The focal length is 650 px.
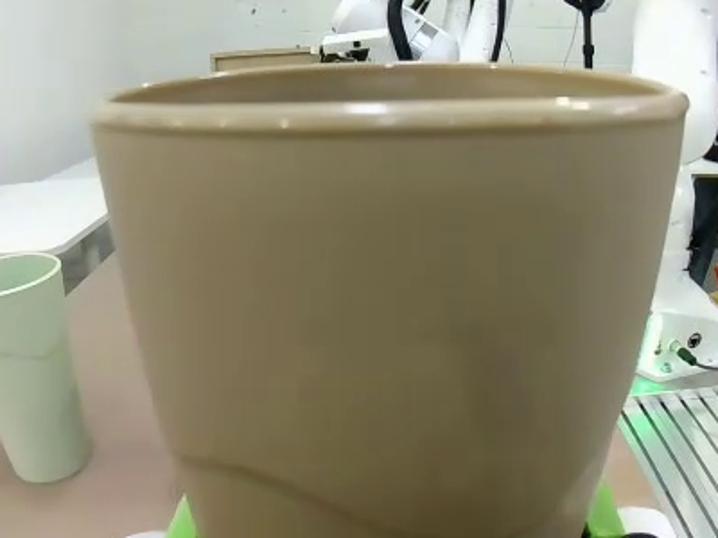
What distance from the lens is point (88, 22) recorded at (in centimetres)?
274.7

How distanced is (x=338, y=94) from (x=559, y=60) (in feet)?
11.370

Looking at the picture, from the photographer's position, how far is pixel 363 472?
0.228 ft

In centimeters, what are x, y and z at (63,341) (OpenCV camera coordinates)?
(-21.1, 5.1, 42.9)

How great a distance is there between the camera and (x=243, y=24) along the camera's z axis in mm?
3280

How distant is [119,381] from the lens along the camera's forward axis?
0.591m

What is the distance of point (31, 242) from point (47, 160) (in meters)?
1.548

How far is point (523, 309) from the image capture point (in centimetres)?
6.2

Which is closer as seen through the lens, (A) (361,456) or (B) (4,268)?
(A) (361,456)

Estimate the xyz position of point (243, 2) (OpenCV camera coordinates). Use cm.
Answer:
(-60.8, -142.9, 323.8)

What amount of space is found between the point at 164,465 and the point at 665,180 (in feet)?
1.542

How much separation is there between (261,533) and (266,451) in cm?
1.6

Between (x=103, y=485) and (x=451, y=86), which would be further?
(x=103, y=485)

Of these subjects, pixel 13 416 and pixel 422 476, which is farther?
pixel 13 416

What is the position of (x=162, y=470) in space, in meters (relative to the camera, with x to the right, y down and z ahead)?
(-0.149, 0.153, 0.462)

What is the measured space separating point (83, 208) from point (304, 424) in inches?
52.78

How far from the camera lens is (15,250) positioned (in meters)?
1.025

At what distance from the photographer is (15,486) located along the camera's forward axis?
0.434m

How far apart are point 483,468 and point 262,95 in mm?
64

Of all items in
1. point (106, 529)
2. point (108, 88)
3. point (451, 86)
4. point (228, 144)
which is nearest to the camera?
point (228, 144)

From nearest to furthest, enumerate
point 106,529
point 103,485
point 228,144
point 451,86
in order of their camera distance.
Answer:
1. point 228,144
2. point 451,86
3. point 106,529
4. point 103,485

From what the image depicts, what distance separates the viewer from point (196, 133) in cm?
5.7

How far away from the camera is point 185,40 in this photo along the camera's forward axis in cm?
329.5
